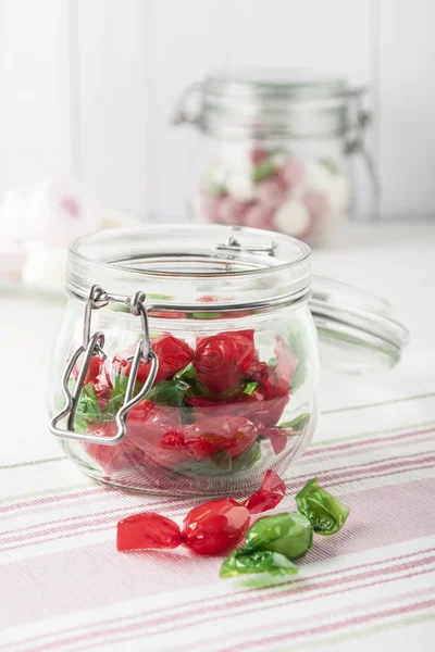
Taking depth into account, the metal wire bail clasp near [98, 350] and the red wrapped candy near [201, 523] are 8.2 centimeters apart.
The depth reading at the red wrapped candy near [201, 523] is 58.2 centimeters.
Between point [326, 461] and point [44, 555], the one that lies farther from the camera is point [326, 461].
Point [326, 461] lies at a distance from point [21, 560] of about 15.4 centimeters.
